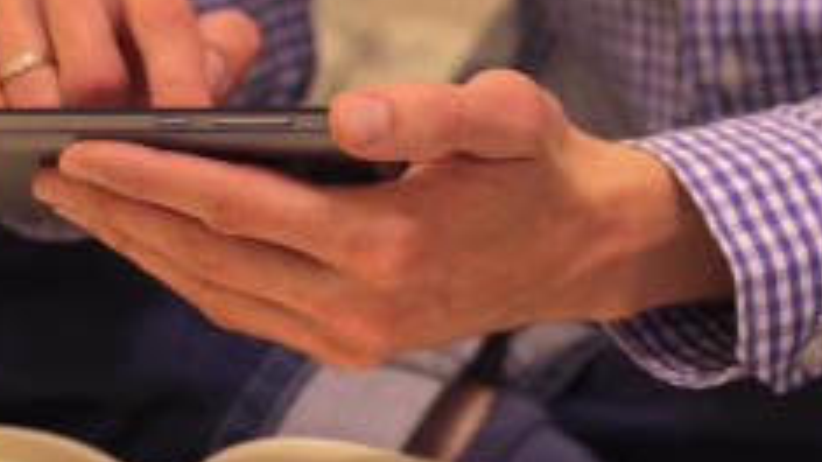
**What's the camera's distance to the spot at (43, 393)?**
96.1 centimeters

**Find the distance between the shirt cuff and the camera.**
83.4 centimeters

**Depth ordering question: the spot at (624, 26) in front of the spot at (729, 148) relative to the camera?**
No

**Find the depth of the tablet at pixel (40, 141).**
78.9 centimeters

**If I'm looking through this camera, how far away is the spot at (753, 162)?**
84.8 centimeters

